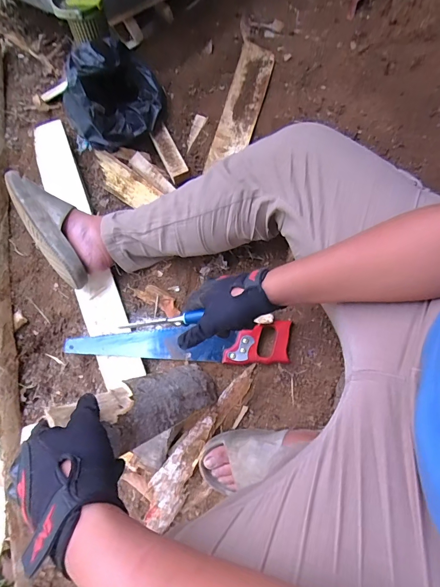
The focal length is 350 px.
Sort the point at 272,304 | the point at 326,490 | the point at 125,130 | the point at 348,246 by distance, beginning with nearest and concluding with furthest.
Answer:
the point at 326,490, the point at 348,246, the point at 272,304, the point at 125,130

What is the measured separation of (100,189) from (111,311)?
31.8 cm

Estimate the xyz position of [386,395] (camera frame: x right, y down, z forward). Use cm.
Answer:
(17.9, 10.9, 37.2)

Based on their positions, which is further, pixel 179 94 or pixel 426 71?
pixel 179 94

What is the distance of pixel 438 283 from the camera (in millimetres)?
381

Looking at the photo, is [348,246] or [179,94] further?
[179,94]

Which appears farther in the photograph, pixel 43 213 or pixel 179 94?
pixel 179 94

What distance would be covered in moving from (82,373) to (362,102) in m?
0.85

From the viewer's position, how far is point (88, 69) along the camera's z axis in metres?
0.76

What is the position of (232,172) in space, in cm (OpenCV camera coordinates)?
(2.2, -21.4, 61.3)

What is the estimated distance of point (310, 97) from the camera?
83.5 centimetres

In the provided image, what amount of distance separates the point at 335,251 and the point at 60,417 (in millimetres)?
347

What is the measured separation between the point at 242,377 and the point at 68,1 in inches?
37.66

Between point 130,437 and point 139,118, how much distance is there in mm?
725

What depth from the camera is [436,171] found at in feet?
2.25

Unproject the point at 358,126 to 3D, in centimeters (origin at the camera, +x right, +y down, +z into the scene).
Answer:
(30.1, -36.1, 75.4)

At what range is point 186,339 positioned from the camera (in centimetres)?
49.2

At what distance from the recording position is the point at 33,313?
0.82 metres

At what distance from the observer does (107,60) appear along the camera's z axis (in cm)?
75.5

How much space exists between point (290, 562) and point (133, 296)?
582mm

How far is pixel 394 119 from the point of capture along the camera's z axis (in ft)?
2.36

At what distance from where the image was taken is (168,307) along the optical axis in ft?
2.38

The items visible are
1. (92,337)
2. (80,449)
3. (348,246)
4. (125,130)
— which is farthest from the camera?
(125,130)
